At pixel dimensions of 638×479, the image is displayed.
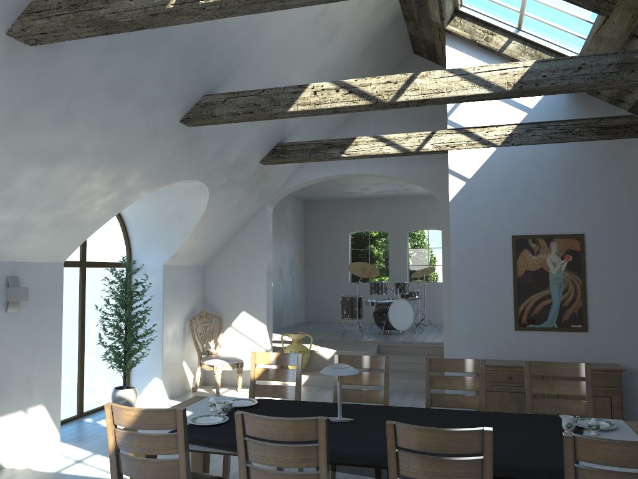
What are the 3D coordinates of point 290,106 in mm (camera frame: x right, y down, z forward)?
(-249, -1167, 4847)

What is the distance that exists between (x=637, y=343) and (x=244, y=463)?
4762 mm

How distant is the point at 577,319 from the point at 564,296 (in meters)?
0.27

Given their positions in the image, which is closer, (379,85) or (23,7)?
(23,7)

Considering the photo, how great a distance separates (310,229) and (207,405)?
31.8 feet

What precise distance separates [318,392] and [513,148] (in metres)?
4.19

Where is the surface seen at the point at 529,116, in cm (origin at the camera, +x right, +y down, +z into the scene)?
(235, -137, 616)

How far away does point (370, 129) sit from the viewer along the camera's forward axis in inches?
313

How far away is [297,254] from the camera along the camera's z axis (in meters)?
13.0

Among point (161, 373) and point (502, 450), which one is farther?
point (161, 373)

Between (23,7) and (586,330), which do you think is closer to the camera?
(23,7)

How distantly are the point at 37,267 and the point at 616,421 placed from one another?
16.4 ft

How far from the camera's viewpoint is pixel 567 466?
231cm

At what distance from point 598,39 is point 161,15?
12.4ft

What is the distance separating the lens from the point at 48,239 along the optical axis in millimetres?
5129

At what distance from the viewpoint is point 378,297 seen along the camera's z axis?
13.0 meters

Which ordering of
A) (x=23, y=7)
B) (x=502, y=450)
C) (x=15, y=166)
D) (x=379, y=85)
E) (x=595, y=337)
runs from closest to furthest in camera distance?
(x=502, y=450) → (x=23, y=7) → (x=15, y=166) → (x=379, y=85) → (x=595, y=337)

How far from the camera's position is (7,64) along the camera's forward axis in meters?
3.41

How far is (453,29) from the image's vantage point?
6.34 meters

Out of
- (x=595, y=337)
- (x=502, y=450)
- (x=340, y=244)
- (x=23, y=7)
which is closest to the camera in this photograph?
(x=502, y=450)

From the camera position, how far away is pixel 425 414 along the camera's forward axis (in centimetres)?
366

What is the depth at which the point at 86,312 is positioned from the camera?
671 centimetres

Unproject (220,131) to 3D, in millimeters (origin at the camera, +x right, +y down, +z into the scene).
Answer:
(-1030, -1134, 5797)
